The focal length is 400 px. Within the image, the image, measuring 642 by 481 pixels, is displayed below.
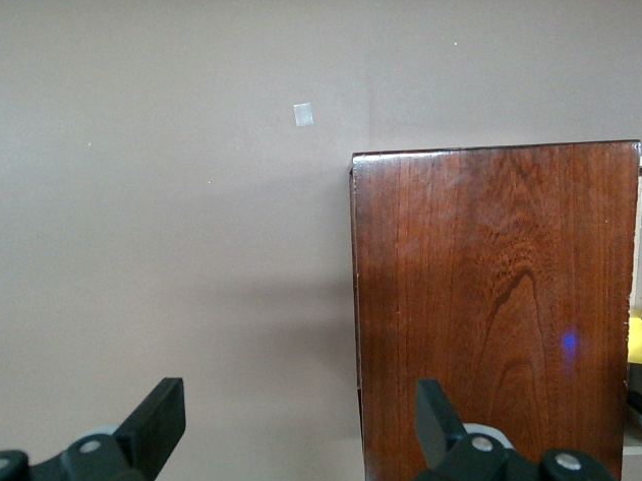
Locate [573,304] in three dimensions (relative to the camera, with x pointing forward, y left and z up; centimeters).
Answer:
(36.4, -23.6, -6.0)

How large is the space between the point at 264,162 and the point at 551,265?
38.5cm

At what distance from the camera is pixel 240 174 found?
57.0 cm

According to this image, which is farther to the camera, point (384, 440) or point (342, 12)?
point (342, 12)

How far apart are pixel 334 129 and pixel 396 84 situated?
0.344 feet

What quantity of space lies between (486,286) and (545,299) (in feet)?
0.188

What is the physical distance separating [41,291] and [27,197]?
144 millimetres

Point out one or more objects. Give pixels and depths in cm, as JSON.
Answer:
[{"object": "box", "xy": [492, 301], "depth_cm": 36.7}]

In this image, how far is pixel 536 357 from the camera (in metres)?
0.372

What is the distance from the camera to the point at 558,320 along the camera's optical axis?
0.367m

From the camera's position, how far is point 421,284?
367 mm

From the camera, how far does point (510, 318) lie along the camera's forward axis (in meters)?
0.368

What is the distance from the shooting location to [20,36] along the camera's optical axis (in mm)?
557

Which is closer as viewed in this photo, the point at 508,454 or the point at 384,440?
the point at 508,454

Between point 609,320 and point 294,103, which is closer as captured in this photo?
point 609,320

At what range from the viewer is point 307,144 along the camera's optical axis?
0.561 metres

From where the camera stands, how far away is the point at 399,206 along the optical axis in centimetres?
35.8

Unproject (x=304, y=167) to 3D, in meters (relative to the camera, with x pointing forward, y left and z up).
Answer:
(0.565, 0.023, 0.105)
